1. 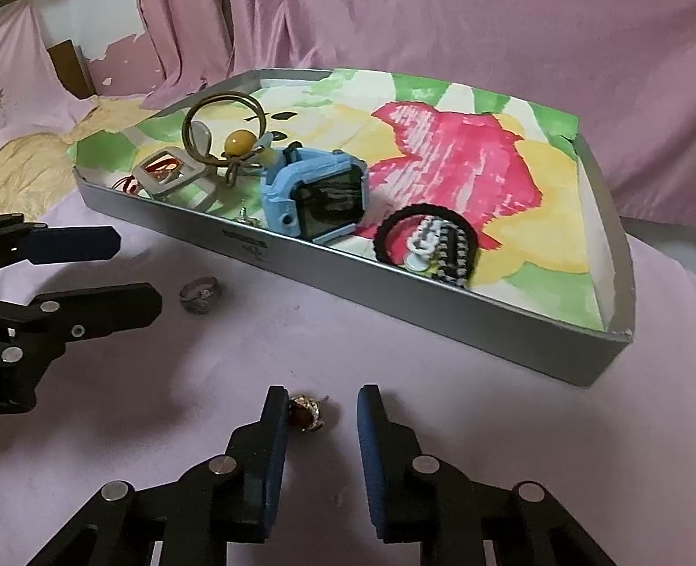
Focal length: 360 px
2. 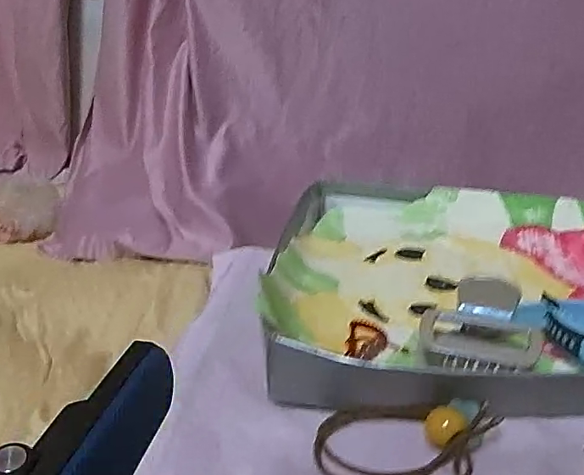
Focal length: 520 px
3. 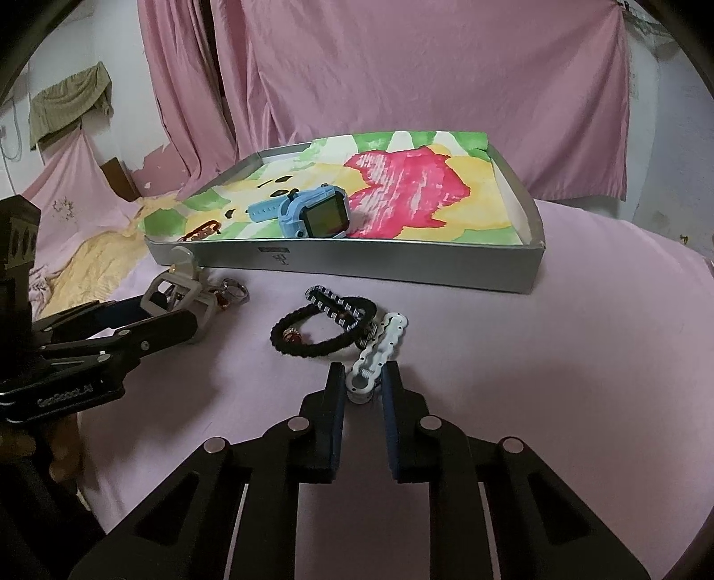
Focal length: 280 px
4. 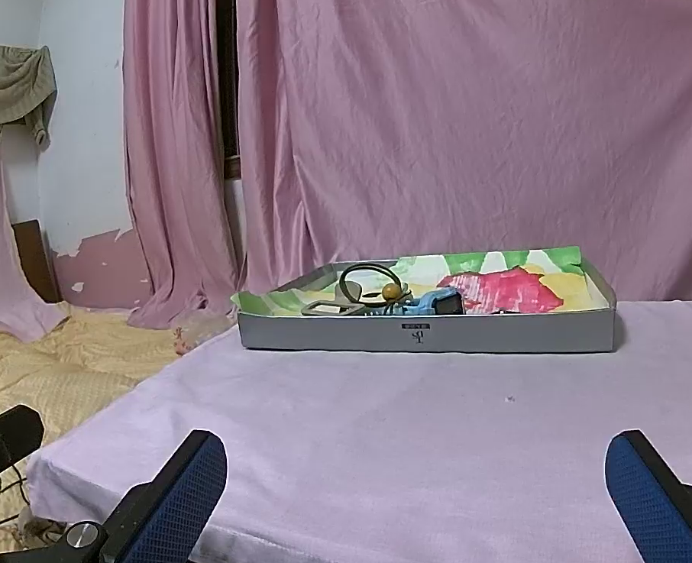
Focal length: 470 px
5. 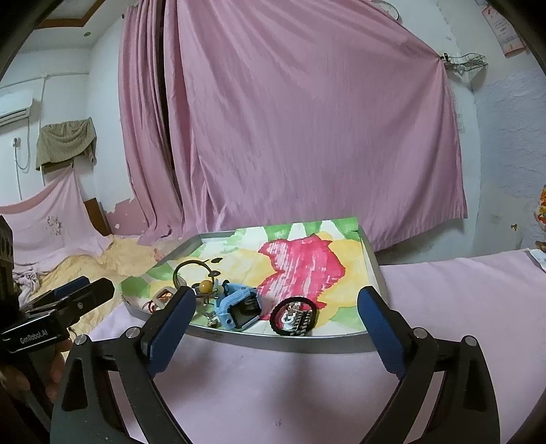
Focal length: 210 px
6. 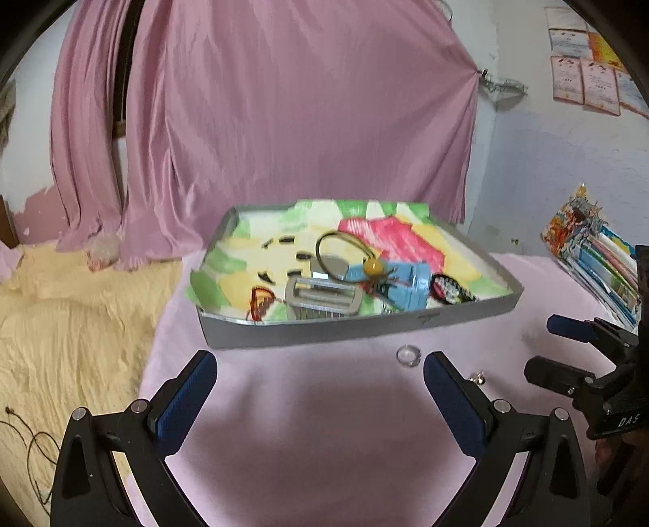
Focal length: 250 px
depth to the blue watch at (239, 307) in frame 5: 8.3 inches
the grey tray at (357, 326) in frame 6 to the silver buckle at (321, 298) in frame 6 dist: 1.5 inches
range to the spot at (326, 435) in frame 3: 2.9 inches
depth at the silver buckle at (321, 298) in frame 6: 8.0 inches
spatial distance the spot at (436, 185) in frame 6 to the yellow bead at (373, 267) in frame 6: 42.0 inches
